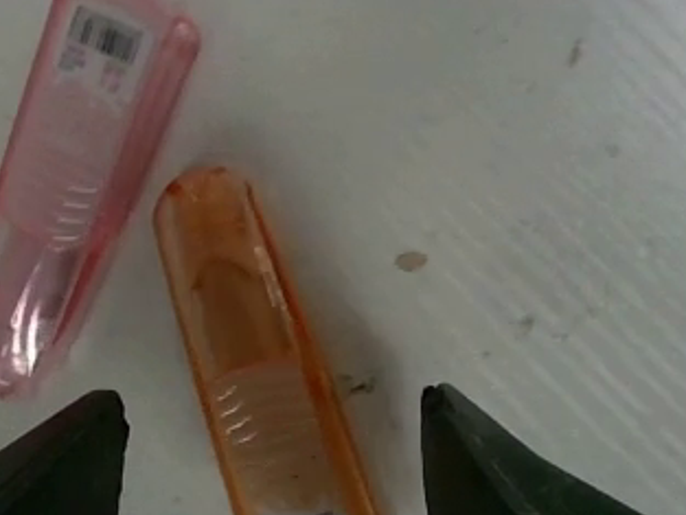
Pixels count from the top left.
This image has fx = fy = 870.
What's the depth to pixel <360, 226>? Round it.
6 inches
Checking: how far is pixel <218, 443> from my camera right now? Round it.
6 inches
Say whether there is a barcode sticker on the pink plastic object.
Yes, there is.
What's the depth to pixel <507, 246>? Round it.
6 inches
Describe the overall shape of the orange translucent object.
Long and narrow with a rounded end
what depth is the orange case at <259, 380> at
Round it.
6 inches
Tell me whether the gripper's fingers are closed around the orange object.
No, the fingers are open and apart from it.
